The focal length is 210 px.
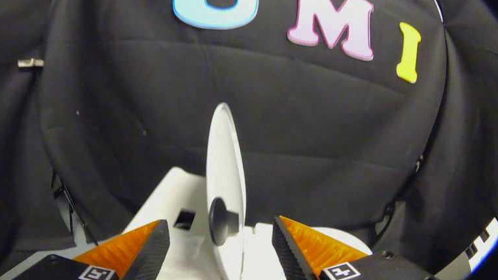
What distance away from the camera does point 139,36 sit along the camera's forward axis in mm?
573

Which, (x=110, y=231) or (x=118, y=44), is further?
(x=110, y=231)

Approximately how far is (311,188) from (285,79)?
52.9 centimetres

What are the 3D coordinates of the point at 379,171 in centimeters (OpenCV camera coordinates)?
(64.1, 17.2, 90.0)

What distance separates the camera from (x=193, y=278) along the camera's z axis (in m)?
0.24

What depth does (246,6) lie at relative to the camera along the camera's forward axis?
23.20 inches

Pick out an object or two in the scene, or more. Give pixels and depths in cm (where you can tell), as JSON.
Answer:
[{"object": "small white toilet", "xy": [171, 200], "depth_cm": 41.8}, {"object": "bright strip", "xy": [483, 246]}, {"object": "dark round knob", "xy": [219, 219]}]

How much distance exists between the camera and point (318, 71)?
703 mm

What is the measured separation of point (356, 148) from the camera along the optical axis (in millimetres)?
834

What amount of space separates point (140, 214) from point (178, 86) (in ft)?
1.59

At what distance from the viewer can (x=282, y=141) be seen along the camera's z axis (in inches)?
30.63

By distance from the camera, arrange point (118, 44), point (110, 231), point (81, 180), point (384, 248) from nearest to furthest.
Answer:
1. point (118, 44)
2. point (81, 180)
3. point (110, 231)
4. point (384, 248)

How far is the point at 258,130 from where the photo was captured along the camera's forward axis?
75.2cm

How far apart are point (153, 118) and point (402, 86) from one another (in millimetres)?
1049

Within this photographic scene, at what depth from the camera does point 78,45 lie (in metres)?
0.54

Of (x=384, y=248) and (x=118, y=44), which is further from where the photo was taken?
(x=384, y=248)

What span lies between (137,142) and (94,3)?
2.199 feet

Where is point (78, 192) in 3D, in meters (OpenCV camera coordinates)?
(-0.822, 0.305, 0.773)
